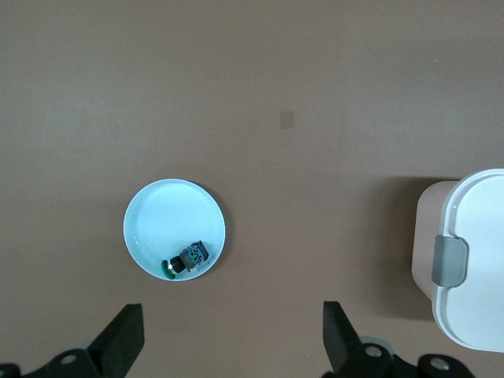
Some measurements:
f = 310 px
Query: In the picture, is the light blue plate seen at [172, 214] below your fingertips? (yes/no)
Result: No.
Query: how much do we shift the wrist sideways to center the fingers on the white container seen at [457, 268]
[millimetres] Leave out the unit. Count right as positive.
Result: 264
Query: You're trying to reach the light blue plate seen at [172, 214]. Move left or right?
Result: left
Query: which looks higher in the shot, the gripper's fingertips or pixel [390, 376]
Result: The gripper's fingertips.
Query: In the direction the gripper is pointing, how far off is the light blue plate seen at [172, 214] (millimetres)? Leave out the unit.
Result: 392
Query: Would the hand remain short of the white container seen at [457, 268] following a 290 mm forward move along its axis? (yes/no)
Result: No.
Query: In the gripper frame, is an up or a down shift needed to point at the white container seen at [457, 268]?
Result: down
